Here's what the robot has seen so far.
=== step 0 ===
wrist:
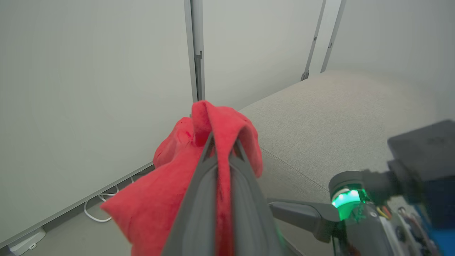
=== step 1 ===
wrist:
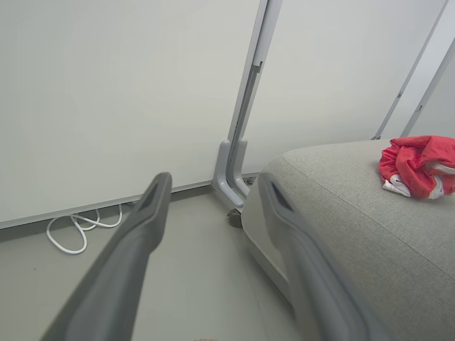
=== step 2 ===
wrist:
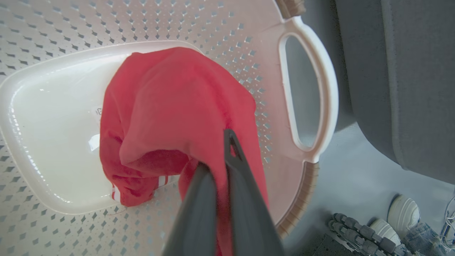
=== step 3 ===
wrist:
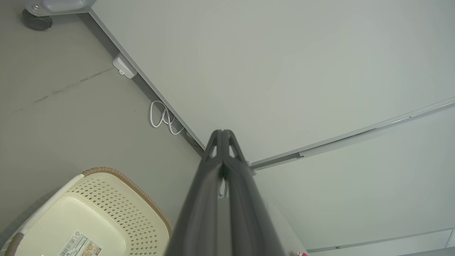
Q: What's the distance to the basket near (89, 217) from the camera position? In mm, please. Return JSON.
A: {"result_mm": 410}
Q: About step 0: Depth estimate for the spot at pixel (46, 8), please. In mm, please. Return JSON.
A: {"result_mm": 358}
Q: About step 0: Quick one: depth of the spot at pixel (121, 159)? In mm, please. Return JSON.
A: {"result_mm": 647}
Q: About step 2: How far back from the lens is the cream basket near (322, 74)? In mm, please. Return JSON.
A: {"result_mm": 109}
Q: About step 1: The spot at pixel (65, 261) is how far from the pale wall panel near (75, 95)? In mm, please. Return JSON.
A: {"result_mm": 392}
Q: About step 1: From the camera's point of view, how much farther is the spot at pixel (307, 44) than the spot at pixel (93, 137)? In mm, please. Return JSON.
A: {"result_mm": 199}
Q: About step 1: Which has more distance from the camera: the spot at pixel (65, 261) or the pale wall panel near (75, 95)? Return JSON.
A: {"result": "spot at pixel (65, 261)"}
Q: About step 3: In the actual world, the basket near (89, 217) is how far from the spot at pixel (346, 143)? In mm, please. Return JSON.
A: {"result_mm": 976}
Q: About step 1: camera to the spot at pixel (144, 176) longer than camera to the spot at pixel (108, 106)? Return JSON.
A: {"result": true}
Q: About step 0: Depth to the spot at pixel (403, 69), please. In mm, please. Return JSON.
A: {"result_mm": 940}
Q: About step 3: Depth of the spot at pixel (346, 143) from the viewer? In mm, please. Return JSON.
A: {"result_mm": 786}
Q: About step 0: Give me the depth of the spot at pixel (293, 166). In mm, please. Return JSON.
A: {"result_mm": 406}
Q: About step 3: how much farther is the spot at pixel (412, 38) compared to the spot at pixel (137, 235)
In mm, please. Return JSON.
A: {"result_mm": 77}
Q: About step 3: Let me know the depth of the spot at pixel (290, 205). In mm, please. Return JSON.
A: {"result_mm": 1098}
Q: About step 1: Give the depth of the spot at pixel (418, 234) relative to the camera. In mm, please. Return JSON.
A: {"result_mm": 338}
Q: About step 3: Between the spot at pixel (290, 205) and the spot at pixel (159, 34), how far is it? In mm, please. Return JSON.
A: {"result_mm": 1169}
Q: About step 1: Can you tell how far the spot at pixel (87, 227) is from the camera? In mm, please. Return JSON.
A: {"result_mm": 638}
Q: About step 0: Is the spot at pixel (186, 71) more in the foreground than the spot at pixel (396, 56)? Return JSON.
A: {"result": true}
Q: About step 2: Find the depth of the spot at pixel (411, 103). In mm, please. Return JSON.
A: {"result_mm": 216}
